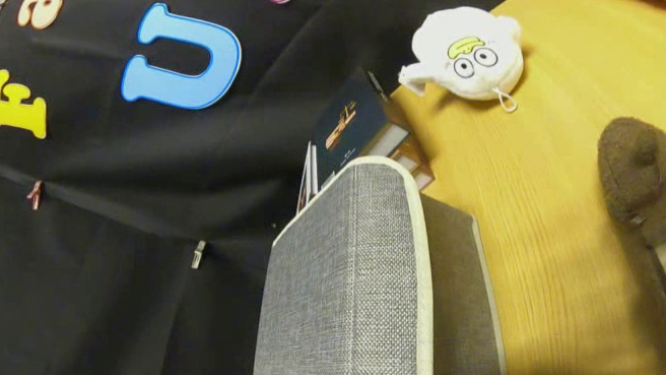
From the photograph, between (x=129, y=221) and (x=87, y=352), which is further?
(x=129, y=221)

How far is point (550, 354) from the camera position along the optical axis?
0.217 metres

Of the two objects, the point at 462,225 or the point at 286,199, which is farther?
the point at 286,199

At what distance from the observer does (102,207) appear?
1.061m

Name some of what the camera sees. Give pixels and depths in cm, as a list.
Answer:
- white plush toy (467,55): 37.9 cm
- wooden table (548,215): 29.1 cm

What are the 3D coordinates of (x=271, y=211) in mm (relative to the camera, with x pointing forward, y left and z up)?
(1181, 220, -95)

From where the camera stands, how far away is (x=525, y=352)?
0.241m

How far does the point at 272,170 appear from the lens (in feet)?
3.421

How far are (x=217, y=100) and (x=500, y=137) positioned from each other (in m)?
0.726

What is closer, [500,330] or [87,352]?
[500,330]

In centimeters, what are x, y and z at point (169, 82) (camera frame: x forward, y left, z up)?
(79.7, 44.0, 35.1)

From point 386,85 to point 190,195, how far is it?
0.767 meters

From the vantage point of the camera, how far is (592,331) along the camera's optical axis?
0.194 metres

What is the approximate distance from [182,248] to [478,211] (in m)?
1.109

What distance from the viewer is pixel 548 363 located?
0.214 m

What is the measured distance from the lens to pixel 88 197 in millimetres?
1028

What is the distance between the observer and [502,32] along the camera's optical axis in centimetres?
36.0

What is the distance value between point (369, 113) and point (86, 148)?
0.999 m
